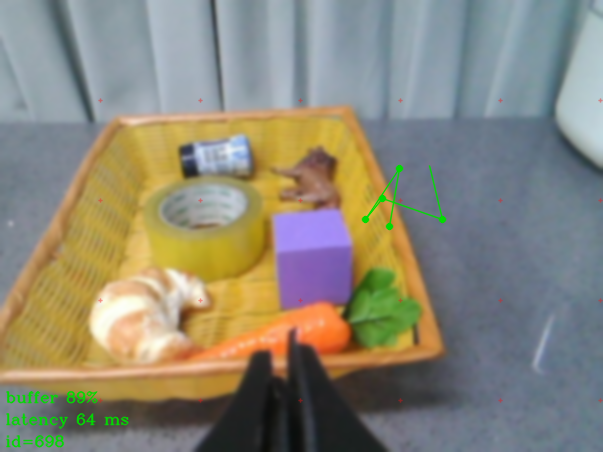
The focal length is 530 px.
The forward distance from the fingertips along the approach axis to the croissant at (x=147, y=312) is 236 mm.
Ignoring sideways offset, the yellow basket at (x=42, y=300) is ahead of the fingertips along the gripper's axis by 257 mm.
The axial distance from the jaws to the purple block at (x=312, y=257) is 284 mm.
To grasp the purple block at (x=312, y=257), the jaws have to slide right.
